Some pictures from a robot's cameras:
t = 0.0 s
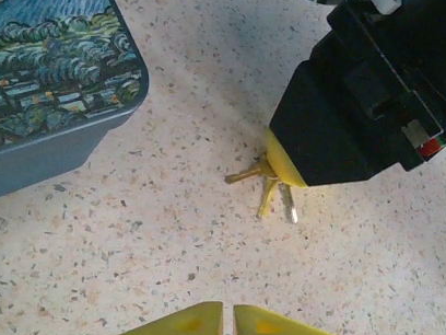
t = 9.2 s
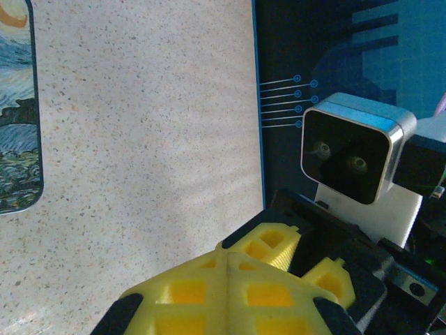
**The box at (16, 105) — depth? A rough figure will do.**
About 146 millimetres.

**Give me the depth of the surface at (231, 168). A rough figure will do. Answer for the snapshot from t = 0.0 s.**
About 235 millimetres.

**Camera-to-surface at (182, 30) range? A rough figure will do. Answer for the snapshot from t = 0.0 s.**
About 245 millimetres.

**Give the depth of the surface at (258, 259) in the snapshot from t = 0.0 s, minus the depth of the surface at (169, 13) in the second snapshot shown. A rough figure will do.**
-147 millimetres.

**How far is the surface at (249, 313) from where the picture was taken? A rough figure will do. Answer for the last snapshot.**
About 56 millimetres.

